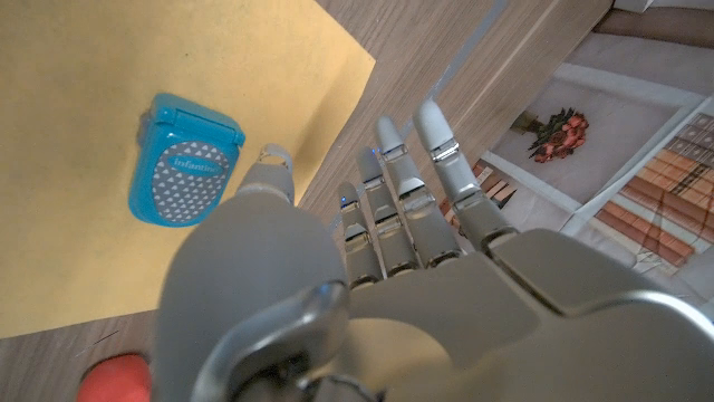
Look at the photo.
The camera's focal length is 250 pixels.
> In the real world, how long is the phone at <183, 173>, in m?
about 0.081 m
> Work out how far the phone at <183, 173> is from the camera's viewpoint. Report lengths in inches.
about 6.2 in
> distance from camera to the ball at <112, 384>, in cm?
about 24.0 cm
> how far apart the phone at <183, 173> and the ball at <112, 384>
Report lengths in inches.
about 9.1 in
